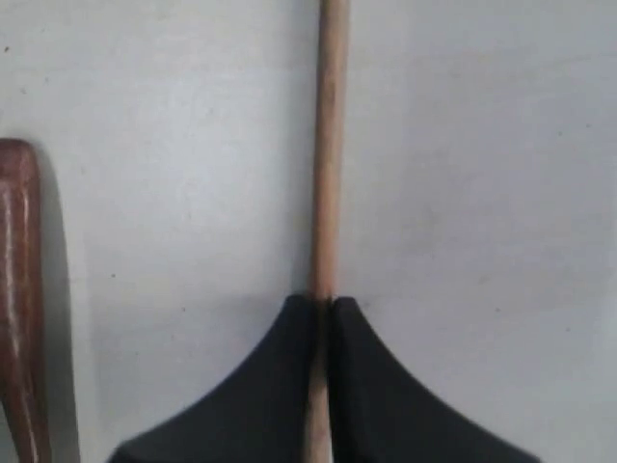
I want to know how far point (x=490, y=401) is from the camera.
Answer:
129 millimeters
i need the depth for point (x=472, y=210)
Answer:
120 millimeters
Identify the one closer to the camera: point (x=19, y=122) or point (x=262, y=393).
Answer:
point (x=262, y=393)
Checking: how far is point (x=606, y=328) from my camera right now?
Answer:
125 millimeters
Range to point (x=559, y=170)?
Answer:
118 millimeters
